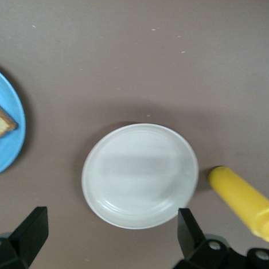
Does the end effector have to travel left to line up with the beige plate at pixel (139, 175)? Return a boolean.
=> false
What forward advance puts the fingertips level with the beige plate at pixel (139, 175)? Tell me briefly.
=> Around 23.0 cm forward.
